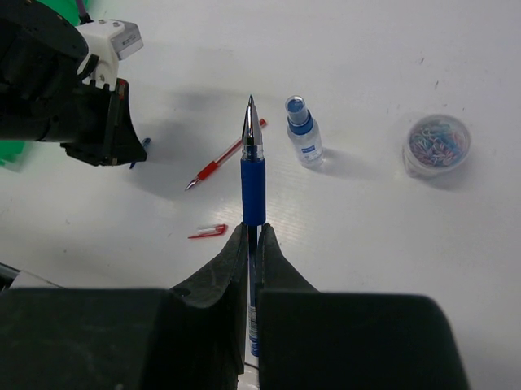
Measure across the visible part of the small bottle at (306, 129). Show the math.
True size ≈ 3.1 cm
Edge pixels: (288, 133), (319, 128)
Size in pixels = √((319 − 288)² + (133 − 128)²) = 31 px
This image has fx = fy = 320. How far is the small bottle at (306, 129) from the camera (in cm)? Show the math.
Depth = focal length × true size ÷ size in pixels = 320 × 3.1 ÷ 31 = 32.0 cm
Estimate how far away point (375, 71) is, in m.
0.401
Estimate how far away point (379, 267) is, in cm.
34.6
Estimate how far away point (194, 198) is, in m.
0.415
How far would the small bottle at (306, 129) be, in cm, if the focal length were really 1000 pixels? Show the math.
Depth = focal length × true size ÷ size in pixels = 1000 × 3.1 ÷ 31 = 100.0 cm
